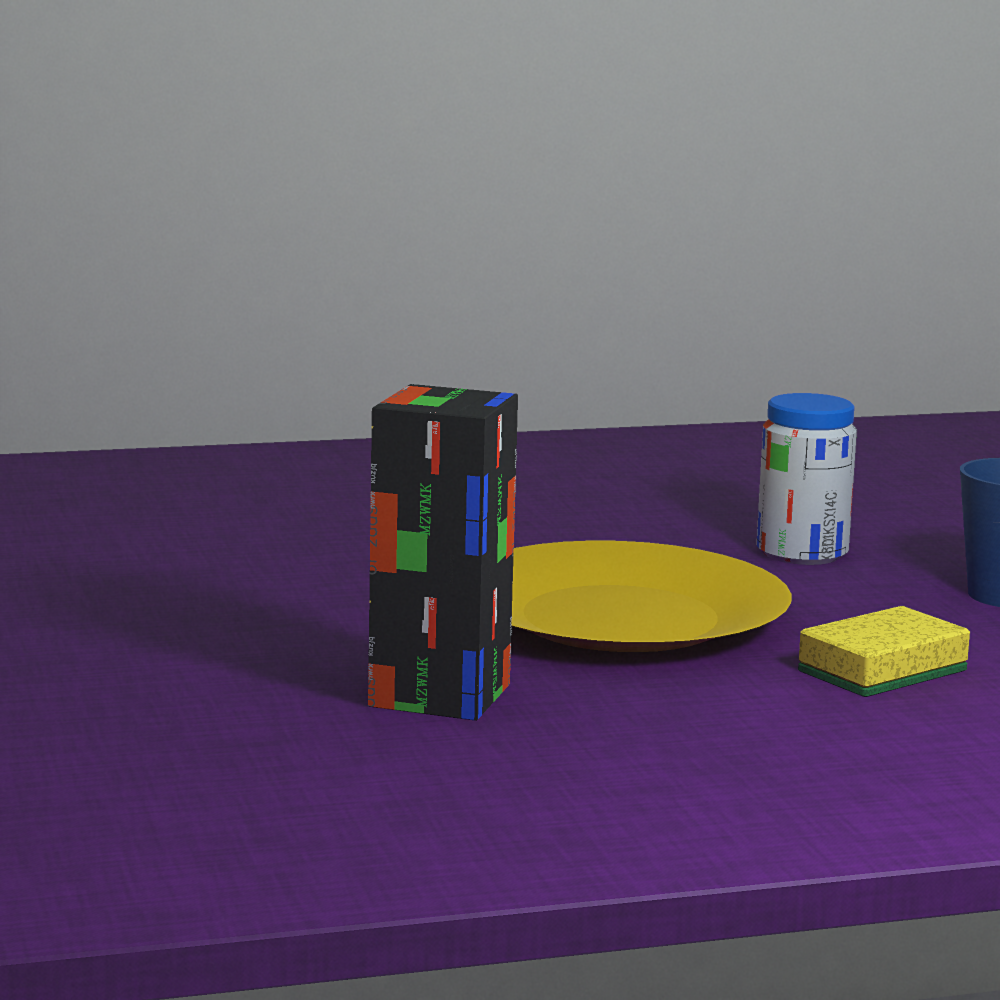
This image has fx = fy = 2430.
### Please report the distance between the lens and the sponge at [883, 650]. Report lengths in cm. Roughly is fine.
Roughly 158 cm from the viewpoint.

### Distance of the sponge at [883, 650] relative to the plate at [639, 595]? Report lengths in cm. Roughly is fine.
Just about 24 cm.

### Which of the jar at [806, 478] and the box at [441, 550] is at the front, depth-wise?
The box sits closer.

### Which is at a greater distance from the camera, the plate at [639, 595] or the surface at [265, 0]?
The surface at [265, 0] is more distant.

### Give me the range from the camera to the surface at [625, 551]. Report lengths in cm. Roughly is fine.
Maybe 181 cm.

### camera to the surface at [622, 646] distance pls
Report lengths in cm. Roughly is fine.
Depth: 163 cm.

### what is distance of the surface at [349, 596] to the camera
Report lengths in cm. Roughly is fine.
175 cm from the camera.

